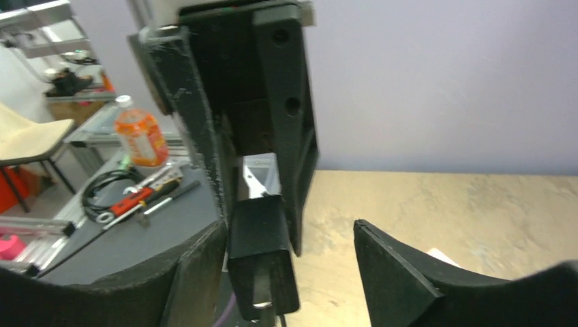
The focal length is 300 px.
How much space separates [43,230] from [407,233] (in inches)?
32.15

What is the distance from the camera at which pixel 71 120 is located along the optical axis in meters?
2.035

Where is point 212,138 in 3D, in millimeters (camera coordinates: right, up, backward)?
(-42, 15, -152)

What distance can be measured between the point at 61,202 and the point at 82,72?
47.51 inches

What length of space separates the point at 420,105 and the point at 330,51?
23.1 centimetres

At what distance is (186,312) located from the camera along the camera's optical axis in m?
0.084

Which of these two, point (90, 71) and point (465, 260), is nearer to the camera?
point (465, 260)

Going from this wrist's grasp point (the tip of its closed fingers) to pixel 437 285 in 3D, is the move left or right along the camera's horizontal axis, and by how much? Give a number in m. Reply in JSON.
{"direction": "right", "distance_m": 0.030}

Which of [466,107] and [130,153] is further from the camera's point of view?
[130,153]

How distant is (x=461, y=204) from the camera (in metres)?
0.639

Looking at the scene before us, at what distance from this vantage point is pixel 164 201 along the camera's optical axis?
717 millimetres

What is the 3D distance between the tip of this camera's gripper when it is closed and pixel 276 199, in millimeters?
15

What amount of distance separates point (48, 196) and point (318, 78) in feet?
8.184

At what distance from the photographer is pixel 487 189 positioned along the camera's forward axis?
66.3 cm

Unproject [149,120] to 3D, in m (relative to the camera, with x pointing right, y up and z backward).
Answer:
(-0.383, 0.126, -0.779)

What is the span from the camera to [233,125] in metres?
0.186

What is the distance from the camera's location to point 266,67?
137mm

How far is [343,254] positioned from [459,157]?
1.281ft

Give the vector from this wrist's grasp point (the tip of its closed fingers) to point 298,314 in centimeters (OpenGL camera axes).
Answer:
(0.8, -22.2, -35.1)

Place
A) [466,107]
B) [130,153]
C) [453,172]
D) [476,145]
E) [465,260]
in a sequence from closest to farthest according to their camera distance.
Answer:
[465,260]
[466,107]
[476,145]
[453,172]
[130,153]

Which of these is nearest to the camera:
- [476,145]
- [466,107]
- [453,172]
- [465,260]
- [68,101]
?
[465,260]

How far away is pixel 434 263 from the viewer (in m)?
0.082

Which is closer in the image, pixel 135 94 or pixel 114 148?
pixel 135 94

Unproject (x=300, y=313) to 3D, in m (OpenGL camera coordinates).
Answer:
(0.011, -0.248, -0.500)

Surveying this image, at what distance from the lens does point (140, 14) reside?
1.844ft

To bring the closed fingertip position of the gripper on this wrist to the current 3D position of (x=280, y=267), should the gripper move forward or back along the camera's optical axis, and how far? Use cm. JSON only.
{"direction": "back", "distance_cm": 3.0}

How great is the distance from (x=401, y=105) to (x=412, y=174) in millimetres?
176
